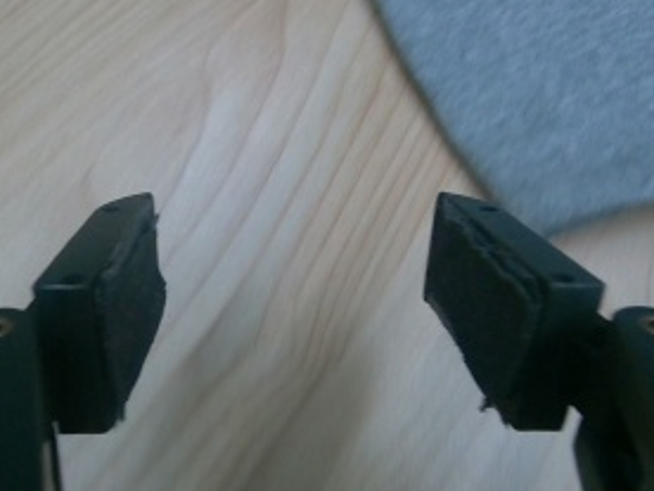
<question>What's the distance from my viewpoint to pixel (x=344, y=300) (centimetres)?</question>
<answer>I'd estimate 13.3 cm.</answer>
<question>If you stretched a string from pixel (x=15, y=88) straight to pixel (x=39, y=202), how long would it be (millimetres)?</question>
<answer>Roughly 43 mm in a straight line.</answer>
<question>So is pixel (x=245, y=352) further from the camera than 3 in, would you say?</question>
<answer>Yes</answer>
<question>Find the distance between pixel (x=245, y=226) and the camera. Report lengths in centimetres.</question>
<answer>The depth is 13.7 cm.</answer>
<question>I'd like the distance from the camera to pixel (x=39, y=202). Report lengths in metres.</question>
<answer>About 0.131 m from the camera.</answer>
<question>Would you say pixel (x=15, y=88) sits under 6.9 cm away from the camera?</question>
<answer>No</answer>
